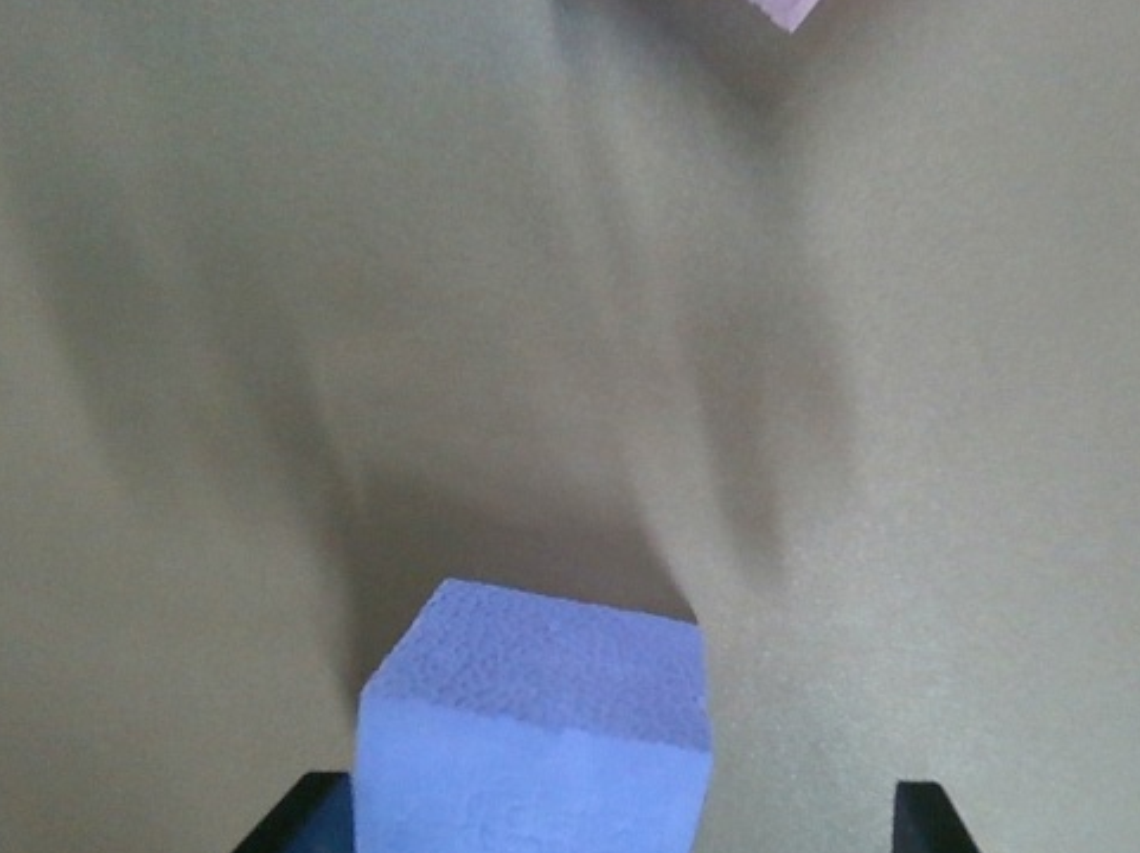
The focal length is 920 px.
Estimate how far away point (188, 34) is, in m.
0.180
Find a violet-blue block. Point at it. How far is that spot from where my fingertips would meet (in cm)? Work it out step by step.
Where the fingertips would meet: at (625, 828), depth ~ 16.4 cm
Violet-blue block: at (536, 733), depth ~ 15.2 cm
Ahead = object depth - fingertip depth = 15.2 - 16.4 = -1.2 cm
Right of the fingertips ~ -1.4 cm
Down from the fingertips ~ -2.1 cm
Straight-line distance = sqrt(ahead**2 + right**2 + down**2) = sqrt((-1.2)**2 + (-1.4)**2 + (-2.1)**2) = 2.8 cm
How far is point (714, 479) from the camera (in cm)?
20.2
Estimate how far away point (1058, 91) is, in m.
0.184
